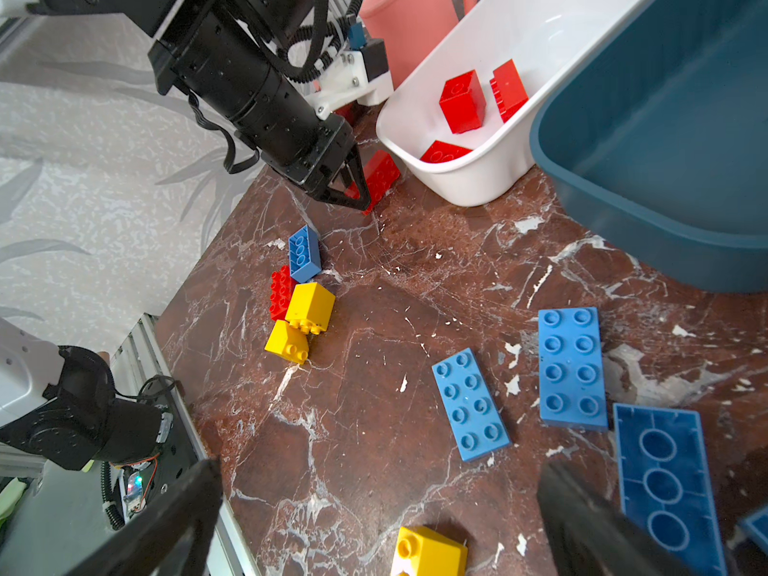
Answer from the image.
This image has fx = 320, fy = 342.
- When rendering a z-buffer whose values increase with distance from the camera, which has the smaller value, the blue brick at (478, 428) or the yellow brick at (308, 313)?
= the blue brick
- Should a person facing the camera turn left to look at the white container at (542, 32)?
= yes
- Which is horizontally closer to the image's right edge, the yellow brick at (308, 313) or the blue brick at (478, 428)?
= the blue brick
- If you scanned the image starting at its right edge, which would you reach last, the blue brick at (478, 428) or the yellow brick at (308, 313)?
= the yellow brick
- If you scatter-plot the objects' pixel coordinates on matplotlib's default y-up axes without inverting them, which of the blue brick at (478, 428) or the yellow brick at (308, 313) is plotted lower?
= the yellow brick
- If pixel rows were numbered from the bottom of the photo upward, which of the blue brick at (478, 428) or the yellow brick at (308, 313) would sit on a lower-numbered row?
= the blue brick
